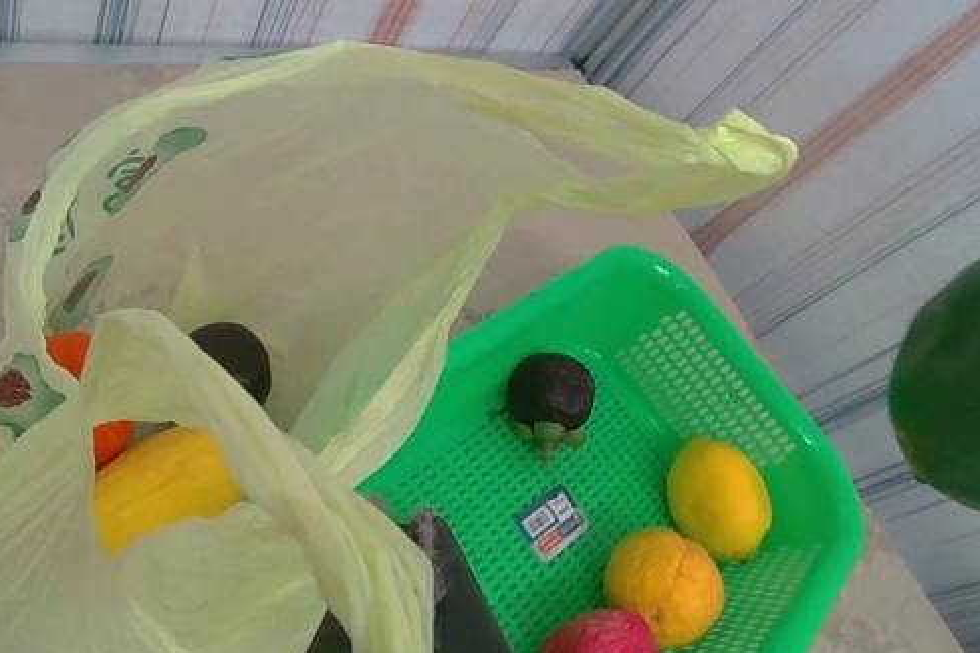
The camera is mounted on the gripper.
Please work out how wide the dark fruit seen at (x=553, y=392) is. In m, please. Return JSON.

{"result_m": 0.061}

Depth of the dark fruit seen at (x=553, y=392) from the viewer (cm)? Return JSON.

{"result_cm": 54.8}

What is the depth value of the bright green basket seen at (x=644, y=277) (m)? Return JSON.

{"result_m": 0.603}

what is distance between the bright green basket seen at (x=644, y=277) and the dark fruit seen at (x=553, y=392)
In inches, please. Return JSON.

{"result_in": 5.0}

